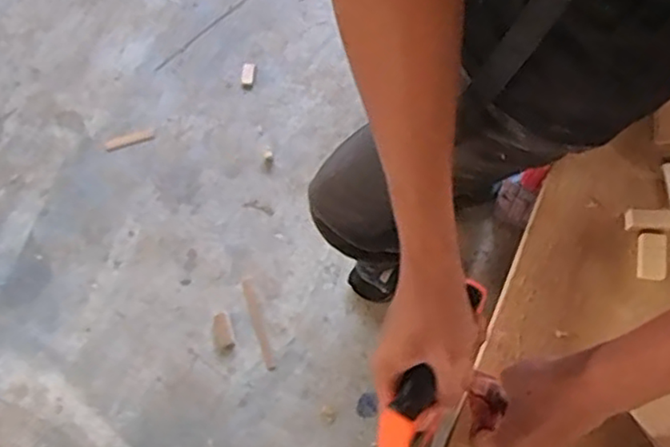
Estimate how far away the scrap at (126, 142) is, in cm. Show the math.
Edges: (103, 147), (154, 132)
True size ≈ 12.2 cm
Apparent size = sqrt((154 - 103)^2 + (147 - 132)^2) = 53 px
Focal length ≈ 640 px
Distance from the camera = focal length * true size / apparent size = 640 * 12.2 / 53 = 147.3 cm
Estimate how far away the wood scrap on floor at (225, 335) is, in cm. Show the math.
Edges: (219, 312), (226, 353)
True size ≈ 8.6 cm
Apparent size = sqrt((226 - 219)^2 + (353 - 312)^2) = 42 px
Distance from the camera = focal length * true size / apparent size = 640 * 8.6 / 42 = 131.0 cm
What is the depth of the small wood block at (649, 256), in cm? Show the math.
Edges: (651, 232), (651, 281)
True size ≈ 4.5 cm
Apparent size = 281 - 232 = 49 px
Distance from the camera = focal length * true size / apparent size = 640 * 4.5 / 49 = 58.8 cm
